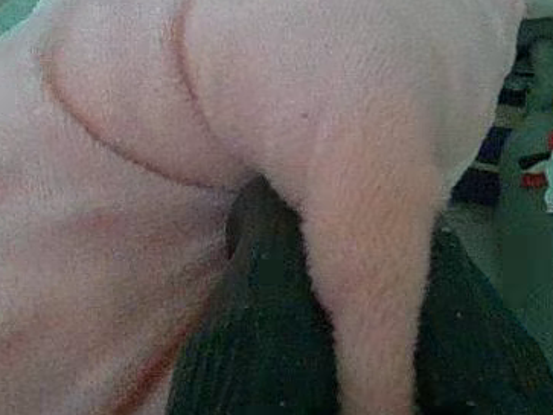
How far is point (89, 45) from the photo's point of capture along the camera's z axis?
10.6 cm

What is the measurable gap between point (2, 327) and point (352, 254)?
0.184 feet

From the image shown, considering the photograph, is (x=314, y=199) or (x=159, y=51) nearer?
(x=314, y=199)

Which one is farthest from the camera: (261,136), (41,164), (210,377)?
(41,164)

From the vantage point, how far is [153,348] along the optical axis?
0.096 meters

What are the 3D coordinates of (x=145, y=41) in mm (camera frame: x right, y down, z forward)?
(-21, -26, 98)

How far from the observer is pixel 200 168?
0.322 feet

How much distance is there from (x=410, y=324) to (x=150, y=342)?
0.158 feet

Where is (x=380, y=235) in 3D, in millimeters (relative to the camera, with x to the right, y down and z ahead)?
(10, 3, 63)

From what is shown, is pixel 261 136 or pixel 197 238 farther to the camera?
pixel 197 238

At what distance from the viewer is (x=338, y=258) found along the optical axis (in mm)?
64

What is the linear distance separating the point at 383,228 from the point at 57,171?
6.0 centimetres

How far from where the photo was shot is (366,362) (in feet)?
0.202

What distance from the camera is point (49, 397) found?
0.299ft

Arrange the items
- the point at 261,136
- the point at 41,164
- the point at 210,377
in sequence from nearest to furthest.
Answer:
the point at 210,377 → the point at 261,136 → the point at 41,164

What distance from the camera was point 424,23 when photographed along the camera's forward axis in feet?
0.258

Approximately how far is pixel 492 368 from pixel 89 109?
7.4cm

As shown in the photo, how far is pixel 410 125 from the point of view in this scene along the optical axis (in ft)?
0.222

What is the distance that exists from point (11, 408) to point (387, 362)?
0.057m

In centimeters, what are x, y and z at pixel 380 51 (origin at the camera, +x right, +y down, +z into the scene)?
(1.2, -1.8, 7.1)

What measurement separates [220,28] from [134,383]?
5.3cm

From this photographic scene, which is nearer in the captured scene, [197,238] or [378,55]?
[378,55]

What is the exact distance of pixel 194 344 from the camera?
6.2cm
